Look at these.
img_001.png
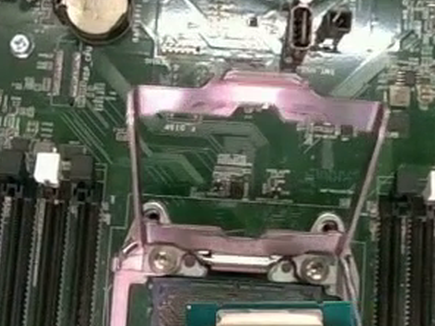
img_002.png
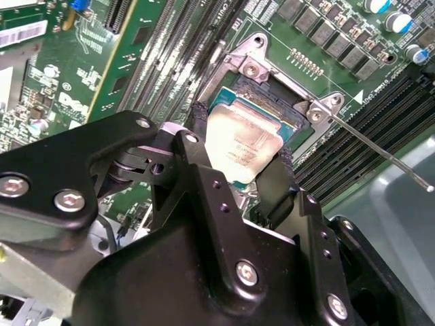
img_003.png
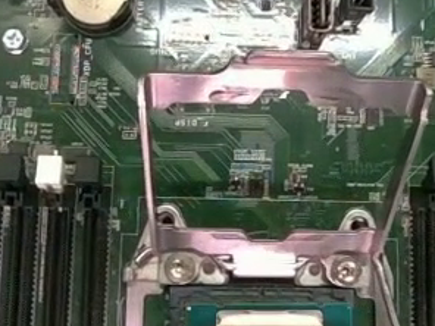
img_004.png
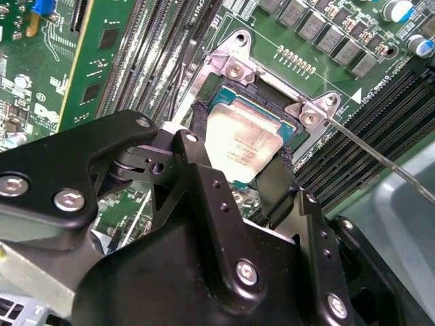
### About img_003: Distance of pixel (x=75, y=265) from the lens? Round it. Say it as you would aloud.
seventeen centimetres

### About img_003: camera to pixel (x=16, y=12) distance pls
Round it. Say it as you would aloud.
seventeen centimetres

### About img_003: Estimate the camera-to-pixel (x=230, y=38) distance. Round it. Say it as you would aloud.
seventeen centimetres

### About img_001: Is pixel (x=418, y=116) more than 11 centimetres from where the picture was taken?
yes

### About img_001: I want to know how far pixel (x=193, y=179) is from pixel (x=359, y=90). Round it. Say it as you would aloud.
six centimetres

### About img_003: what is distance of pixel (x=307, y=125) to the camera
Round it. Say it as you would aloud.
seventeen centimetres

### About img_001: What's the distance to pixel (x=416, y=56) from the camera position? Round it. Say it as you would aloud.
nineteen centimetres

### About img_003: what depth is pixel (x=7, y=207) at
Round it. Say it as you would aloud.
sixteen centimetres

